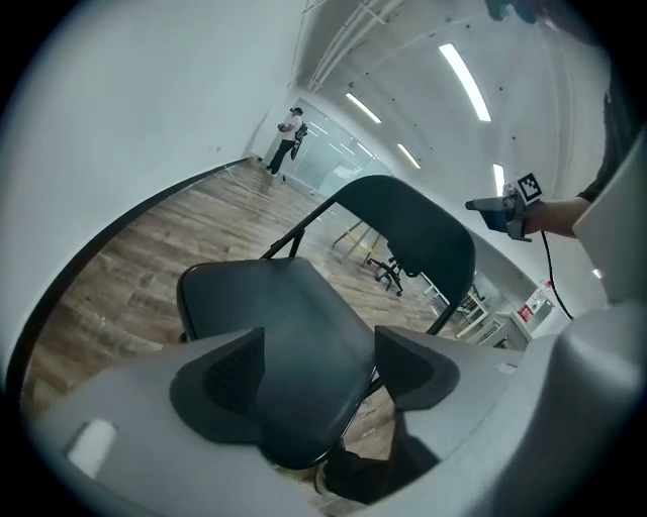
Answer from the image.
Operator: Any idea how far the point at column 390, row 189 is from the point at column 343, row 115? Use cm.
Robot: ~523.6 centimeters
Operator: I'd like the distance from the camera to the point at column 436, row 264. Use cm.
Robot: ~32.0 centimeters
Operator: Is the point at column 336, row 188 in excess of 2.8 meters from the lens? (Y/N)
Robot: Y
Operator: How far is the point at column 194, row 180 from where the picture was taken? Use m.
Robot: ~1.112 meters
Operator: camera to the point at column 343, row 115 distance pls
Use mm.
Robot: ~3681 millimeters
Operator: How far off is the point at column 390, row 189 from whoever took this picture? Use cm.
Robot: ~39.4 centimeters
